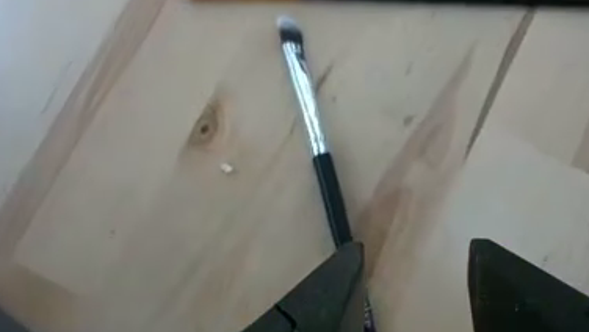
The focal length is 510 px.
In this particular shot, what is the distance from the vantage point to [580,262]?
149 millimetres

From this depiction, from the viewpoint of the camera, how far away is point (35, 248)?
178 millimetres

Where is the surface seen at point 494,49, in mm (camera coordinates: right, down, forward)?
(68, -40, 166)

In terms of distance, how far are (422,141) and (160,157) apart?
87 millimetres

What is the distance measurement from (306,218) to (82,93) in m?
0.090

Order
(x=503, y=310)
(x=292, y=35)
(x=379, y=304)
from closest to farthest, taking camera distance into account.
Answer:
(x=503, y=310) → (x=379, y=304) → (x=292, y=35)

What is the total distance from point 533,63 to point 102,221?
154 mm

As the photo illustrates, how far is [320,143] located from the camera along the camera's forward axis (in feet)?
0.548

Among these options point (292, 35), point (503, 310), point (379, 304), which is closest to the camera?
point (503, 310)

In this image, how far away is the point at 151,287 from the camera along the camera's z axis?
0.168 m

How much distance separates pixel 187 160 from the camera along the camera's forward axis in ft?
0.578

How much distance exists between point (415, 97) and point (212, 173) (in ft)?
0.236

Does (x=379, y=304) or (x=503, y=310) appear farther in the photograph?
(x=379, y=304)

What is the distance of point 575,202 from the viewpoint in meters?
0.153

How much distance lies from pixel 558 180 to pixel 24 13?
194 millimetres

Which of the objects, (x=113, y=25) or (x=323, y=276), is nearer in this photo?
(x=323, y=276)

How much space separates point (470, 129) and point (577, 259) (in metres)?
0.054

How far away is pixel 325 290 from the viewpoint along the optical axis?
80mm

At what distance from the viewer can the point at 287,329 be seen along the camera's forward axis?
68 millimetres

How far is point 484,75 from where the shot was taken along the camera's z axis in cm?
16.5

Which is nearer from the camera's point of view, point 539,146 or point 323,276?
point 323,276

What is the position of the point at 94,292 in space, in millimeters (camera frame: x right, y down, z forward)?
(-63, 40, 172)

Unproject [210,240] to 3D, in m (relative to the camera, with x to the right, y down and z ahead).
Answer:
(-0.026, 0.024, 0.167)
